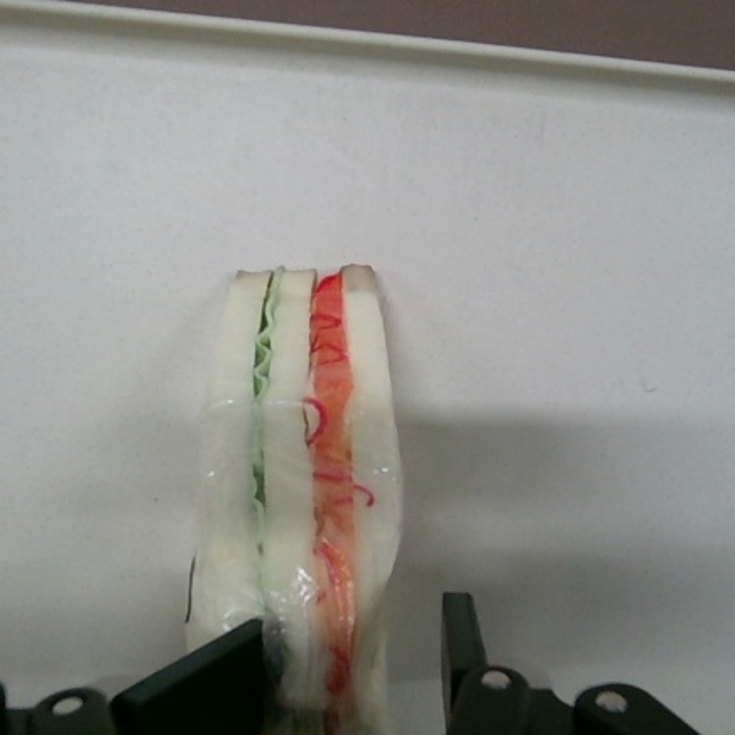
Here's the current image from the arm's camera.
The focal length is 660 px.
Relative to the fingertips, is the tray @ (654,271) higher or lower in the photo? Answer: Higher.
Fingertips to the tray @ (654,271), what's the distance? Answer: 16.0 cm.
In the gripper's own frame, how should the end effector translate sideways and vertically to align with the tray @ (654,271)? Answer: Right: 10.0 cm, up: 9.1 cm.
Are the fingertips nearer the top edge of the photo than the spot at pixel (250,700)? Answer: Yes.
